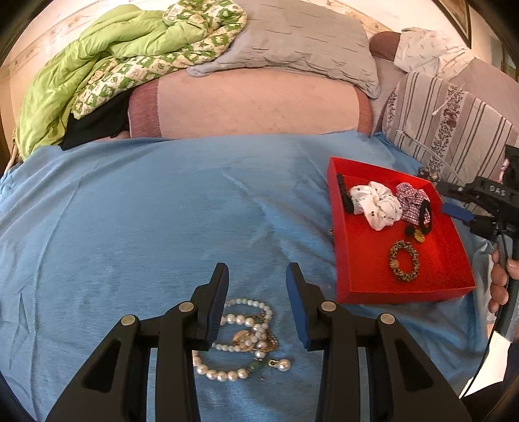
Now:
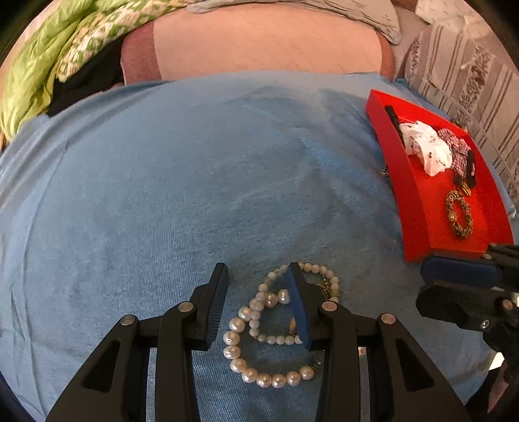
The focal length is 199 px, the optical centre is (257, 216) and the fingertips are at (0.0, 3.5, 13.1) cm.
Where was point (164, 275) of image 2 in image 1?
[153, 298]
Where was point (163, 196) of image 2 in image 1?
[155, 244]
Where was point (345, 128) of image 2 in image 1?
[305, 193]
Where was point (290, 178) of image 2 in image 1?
[247, 239]
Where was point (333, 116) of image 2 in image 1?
[296, 182]
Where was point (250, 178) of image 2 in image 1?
[218, 238]
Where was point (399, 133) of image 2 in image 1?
[345, 197]
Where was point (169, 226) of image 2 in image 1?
[157, 266]
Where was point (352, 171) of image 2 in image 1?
[299, 233]
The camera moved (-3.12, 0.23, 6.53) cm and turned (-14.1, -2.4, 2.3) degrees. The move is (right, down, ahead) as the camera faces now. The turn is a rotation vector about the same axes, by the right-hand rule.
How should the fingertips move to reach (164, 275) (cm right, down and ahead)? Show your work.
Match in image 1: (153, 298)
Lens distortion: too large to triangulate
Depth ≈ 12.3 cm
Right of the camera ≈ -6.5 cm
Down from the camera ≈ 4.1 cm
From the fingertips = (right, down, depth) - fingertips = (-6.5, 4.1, 12.3) - (0.0, 3.5, 13.1) = (-6.5, 0.6, -0.8) cm
Between the fingers? no
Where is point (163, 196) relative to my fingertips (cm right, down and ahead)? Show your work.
Match in image 1: (155, 244)
Lens distortion: too large to triangulate
Depth ≈ 15.6 cm
Right of the camera ≈ -8.0 cm
Down from the camera ≈ -1.7 cm
From the fingertips = (right, down, depth) - fingertips = (-8.0, -1.7, 15.6) - (0.0, 3.5, 13.1) = (-8.0, -5.2, 2.5) cm
Between the fingers? no
